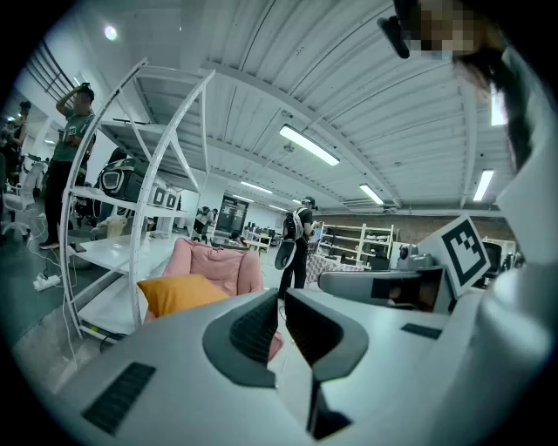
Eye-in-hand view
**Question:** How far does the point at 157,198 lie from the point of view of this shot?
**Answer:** approximately 0.88 m

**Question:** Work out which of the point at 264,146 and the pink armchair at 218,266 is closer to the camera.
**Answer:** the pink armchair at 218,266

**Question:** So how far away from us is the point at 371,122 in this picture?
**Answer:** approximately 1.37 m

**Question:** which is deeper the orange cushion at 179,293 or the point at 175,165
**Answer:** the point at 175,165

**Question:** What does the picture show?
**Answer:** A gripper's fisheye view of a busy indoor workspace with people, shelves and a pink armchair.

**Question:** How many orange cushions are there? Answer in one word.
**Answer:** One

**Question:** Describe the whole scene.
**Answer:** A wide, fisheye view shows a large indoor workspace with a white corrugated ceiling and long strip lights. A pink armchair with an orange cushion sits beside a white shelving unit, and several people stand around the room. Dark gripper jaws are in the foreground, and a black-and-white square marker is on the right.

